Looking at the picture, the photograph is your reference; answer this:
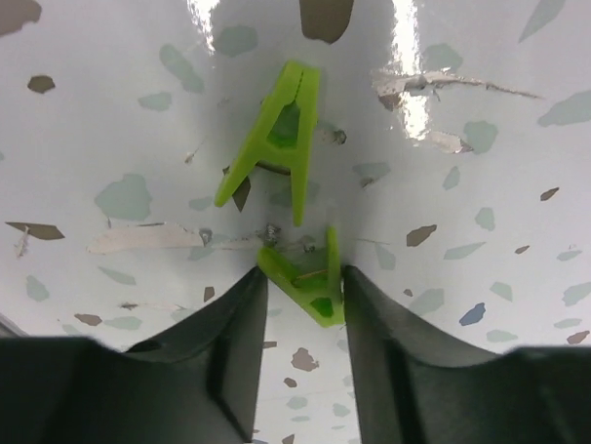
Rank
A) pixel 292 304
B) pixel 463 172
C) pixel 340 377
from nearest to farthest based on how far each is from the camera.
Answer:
1. pixel 463 172
2. pixel 292 304
3. pixel 340 377

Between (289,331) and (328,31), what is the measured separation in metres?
0.125

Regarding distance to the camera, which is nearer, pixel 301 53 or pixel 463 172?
pixel 301 53

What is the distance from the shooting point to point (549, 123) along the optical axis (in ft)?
0.359

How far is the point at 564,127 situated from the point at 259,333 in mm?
113

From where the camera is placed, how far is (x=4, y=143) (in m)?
0.118

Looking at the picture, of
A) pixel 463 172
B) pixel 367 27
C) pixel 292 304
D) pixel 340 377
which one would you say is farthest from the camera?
pixel 340 377

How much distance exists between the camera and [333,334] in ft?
0.574

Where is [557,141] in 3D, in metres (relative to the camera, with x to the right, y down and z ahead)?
(0.079, -0.024, 0.113)

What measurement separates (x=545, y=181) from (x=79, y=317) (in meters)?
0.192

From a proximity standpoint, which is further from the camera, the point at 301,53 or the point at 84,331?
the point at 84,331

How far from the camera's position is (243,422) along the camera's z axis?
9.7 centimetres

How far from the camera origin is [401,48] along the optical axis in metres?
0.098

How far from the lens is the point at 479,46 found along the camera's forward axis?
3.82 inches

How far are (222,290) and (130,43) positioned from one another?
3.72 inches

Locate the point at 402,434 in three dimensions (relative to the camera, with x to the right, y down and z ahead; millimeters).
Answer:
(18, 37, 64)

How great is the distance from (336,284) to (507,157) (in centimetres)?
7.3

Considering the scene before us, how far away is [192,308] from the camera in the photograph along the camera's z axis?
165 millimetres

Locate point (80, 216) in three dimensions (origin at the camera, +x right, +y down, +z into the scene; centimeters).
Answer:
(-7.5, -0.2, 13.5)

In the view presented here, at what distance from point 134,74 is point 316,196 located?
0.208ft

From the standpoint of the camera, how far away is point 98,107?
110mm

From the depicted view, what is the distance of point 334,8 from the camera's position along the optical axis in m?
0.093

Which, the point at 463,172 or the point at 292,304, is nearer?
the point at 463,172
